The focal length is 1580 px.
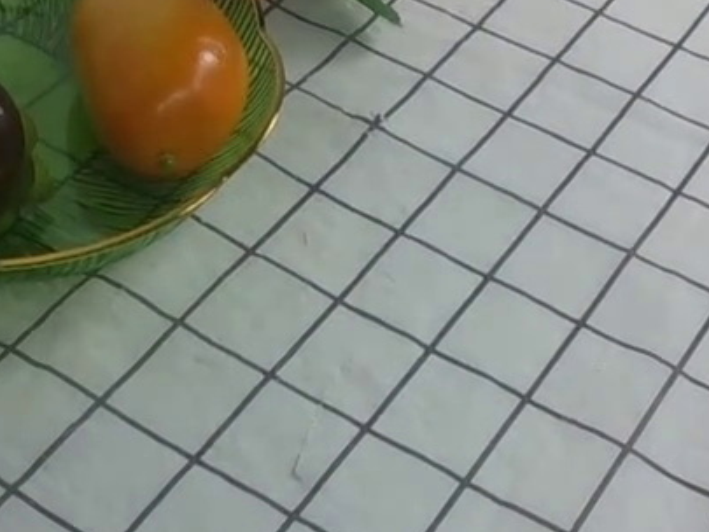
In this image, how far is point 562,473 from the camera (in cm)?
57.1

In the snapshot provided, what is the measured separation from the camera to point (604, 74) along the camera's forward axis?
2.476ft

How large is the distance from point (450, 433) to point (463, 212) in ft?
0.407

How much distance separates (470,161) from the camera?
692 mm

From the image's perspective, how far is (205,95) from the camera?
614 millimetres

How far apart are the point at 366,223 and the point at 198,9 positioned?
11.0cm

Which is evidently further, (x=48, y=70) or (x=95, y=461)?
(x=48, y=70)

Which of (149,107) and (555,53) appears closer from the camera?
(149,107)

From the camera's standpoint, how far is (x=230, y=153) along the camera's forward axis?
62.6 centimetres

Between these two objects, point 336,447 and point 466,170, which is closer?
point 336,447

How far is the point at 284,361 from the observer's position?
58.9cm

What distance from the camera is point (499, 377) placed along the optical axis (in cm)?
60.1

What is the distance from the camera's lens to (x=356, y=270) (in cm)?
63.1

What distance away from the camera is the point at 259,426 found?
0.565 metres

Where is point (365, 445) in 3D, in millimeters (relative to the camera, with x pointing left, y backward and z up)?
(-4, -566, -64)

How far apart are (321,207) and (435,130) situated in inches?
3.04

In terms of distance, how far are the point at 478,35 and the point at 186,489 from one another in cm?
31.3

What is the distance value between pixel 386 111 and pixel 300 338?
0.492 feet

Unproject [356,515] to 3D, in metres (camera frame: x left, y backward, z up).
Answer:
(-0.001, -0.543, -0.086)

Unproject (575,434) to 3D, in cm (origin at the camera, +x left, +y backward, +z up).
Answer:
(-8.1, -58.6, -6.2)

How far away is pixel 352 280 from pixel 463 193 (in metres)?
0.077
